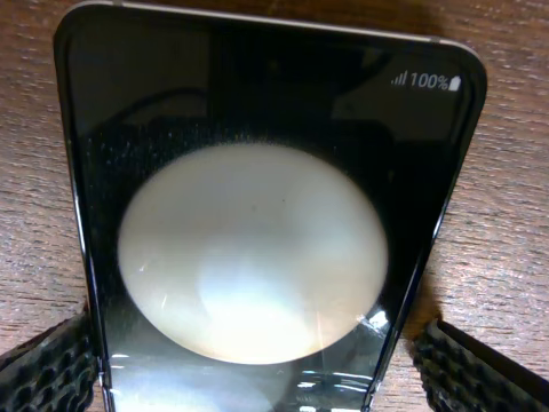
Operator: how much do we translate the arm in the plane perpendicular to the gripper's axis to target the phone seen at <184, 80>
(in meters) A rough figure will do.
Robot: In the plane normal to the approach direction, the tool must move to align with the phone seen at <184, 80> by 0.01 m to the left and 0.06 m up.
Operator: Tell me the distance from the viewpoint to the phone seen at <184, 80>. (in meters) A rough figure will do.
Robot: The phone seen at <184, 80> has a depth from the camera of 0.06 m.
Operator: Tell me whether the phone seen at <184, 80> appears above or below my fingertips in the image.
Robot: The phone seen at <184, 80> appears above the fingertips in the image.
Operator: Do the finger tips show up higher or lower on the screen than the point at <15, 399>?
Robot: The finger tips are higher in the photo.
